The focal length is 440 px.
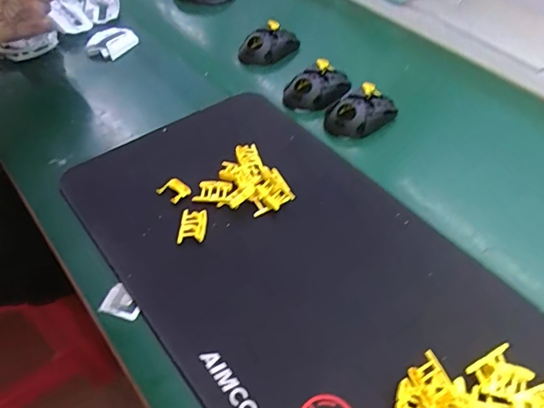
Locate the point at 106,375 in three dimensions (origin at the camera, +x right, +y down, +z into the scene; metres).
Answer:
(-0.362, 0.374, 0.948)

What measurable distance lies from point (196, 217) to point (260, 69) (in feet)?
1.27

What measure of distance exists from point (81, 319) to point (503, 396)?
785mm

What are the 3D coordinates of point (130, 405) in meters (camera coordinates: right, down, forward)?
(-0.317, 0.449, 0.969)

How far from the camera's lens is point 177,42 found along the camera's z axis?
2.606 ft

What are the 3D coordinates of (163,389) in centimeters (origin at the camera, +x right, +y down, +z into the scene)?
(-9.0, 15.4, 36.0)

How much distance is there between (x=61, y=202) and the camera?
1.600ft

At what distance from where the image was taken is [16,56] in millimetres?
651

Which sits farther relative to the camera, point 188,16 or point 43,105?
point 188,16

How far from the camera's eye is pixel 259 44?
749 millimetres

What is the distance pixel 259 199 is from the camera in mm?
491

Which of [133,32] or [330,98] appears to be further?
[133,32]

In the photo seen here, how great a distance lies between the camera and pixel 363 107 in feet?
1.97

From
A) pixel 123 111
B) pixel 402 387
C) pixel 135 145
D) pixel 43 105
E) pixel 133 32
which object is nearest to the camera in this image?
pixel 402 387

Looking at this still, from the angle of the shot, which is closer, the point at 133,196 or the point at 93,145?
the point at 133,196

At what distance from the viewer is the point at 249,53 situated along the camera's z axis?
710 millimetres

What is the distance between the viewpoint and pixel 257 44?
0.75 metres

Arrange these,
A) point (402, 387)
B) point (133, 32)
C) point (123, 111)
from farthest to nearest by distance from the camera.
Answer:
point (123, 111) > point (133, 32) > point (402, 387)

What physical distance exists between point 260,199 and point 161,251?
12.2 centimetres

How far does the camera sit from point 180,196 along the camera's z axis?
49.5cm

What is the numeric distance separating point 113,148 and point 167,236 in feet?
0.54

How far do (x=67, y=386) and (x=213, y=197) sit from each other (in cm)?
68.5

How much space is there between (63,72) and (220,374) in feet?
1.72
